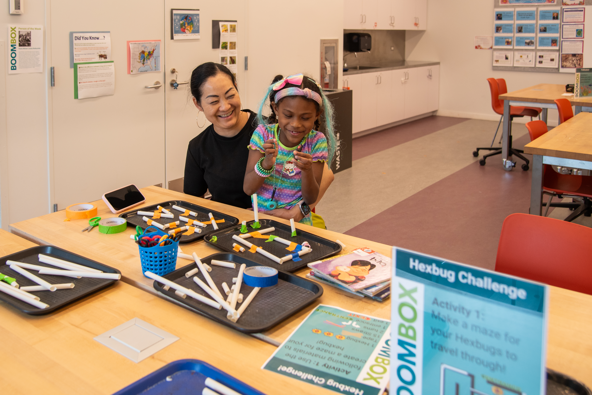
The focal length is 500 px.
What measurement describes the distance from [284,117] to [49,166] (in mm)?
2298

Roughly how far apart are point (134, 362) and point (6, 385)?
0.23m

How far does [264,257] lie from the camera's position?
151 centimetres

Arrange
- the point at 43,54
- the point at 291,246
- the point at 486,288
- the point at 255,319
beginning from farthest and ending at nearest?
the point at 43,54 → the point at 291,246 → the point at 255,319 → the point at 486,288

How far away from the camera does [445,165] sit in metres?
5.70

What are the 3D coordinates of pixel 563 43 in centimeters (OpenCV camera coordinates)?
(402, -231, 751)

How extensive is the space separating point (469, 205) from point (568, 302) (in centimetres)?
328

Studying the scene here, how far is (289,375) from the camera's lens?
983mm

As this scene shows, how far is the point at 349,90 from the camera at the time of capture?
5.40m

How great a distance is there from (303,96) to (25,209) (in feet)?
8.14

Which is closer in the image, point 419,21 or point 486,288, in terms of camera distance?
point 486,288

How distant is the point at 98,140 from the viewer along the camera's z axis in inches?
148

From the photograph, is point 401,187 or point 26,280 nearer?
point 26,280

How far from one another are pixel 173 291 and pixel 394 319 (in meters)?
0.70

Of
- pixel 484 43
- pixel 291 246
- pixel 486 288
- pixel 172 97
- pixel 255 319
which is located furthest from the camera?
pixel 484 43

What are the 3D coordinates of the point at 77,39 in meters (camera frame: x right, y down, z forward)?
(-1.51, -1.09, 3.46)

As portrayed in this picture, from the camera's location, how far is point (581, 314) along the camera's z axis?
1.17m

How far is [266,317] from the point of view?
1.17 m

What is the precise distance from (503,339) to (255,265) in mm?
854

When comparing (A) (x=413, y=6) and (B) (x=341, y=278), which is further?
(A) (x=413, y=6)

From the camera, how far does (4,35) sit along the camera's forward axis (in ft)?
10.1

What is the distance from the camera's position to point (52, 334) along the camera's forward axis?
3.67ft

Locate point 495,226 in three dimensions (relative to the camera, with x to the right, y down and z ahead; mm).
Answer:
(1551, 225, 3889)
